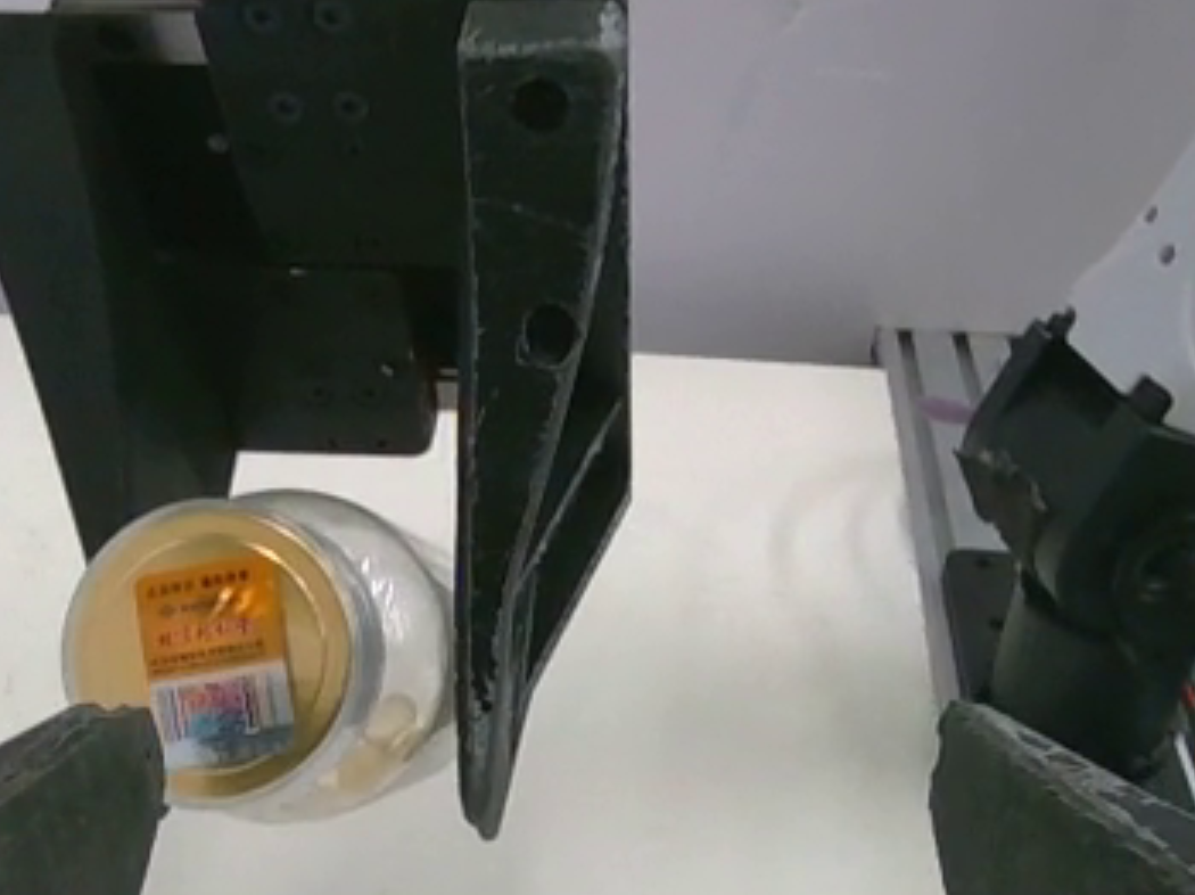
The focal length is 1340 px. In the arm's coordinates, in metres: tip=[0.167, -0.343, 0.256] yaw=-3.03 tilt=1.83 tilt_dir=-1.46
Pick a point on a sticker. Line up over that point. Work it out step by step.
Sticker: at (209, 616)
Spot straight below the gripper: below the picture
Offset right in the picture ≈ -0.042 m
Offset up in the picture ≈ 0.024 m
Picture right, in the arm's axes = (cos(yaw), sin(yaw)) = (cos(-3.03), sin(-3.03)) = (-0.994, -0.111)
Picture up, in the arm's axes = (-sin(yaw), cos(yaw)) = (0.111, -0.994)
Move = offset right × picture right + offset up × picture up = -0.042 × (-0.994, -0.111) + 0.024 × (0.111, -0.994) = (0.044, -0.019) m
New position = tip + move = (0.167, -0.343) + (0.044, -0.019) = (0.211, -0.362) m
Length of the move = √(0.044² + (-0.019)²) = 0.048 m
Lined up to begin with (within 0.02 m)? 0.048 ≥ 0.02, so no
